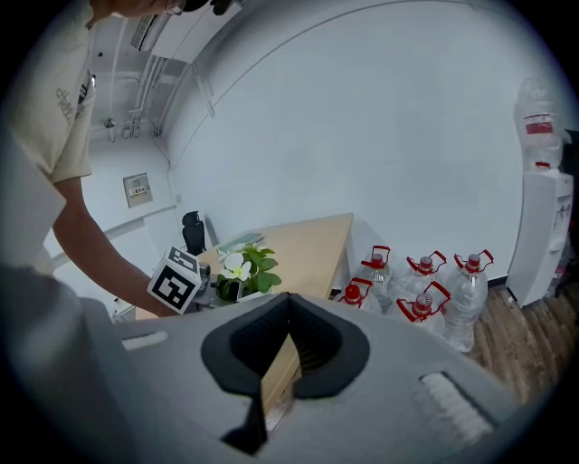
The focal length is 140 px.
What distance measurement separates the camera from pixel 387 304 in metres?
0.534

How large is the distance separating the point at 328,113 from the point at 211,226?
181.8 centimetres

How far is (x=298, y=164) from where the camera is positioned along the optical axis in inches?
33.78

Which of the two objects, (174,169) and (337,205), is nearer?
(337,205)

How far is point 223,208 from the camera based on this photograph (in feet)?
4.755

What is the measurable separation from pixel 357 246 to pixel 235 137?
51.53 inches

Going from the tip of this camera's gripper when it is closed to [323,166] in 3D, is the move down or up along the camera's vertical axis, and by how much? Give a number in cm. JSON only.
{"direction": "up", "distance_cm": 43.8}

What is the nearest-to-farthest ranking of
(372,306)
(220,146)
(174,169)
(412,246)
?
(372,306)
(412,246)
(220,146)
(174,169)

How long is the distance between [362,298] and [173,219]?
9.527 ft

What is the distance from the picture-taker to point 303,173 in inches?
33.96

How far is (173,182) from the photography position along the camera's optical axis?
198.7 cm

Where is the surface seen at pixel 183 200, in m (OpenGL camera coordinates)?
(-1.838, 0.493, -1.994)

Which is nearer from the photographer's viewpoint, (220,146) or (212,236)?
(220,146)

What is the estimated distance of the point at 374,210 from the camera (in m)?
0.720

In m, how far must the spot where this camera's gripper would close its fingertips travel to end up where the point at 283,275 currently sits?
0.269

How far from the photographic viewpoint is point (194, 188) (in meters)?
1.652

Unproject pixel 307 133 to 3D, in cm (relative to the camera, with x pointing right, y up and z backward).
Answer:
(10.8, 59.6, -75.2)

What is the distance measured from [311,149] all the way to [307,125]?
15.5 centimetres

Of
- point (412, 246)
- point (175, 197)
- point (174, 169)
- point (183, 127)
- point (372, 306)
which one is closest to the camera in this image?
point (372, 306)

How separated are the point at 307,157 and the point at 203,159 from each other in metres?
1.294

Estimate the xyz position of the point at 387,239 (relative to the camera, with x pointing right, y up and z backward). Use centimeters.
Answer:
(59.0, -6.3, -72.6)

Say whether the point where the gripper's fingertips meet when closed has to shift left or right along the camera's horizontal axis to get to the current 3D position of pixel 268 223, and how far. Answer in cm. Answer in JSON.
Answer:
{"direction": "left", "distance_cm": 18.0}

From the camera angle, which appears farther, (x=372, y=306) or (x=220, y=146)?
(x=220, y=146)

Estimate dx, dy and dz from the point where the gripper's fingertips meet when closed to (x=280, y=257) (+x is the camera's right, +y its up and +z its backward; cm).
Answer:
(-2.9, -5.0, -38.1)

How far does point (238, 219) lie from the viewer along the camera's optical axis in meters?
1.369

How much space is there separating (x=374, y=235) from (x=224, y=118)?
1572 millimetres

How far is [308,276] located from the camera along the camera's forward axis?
327mm
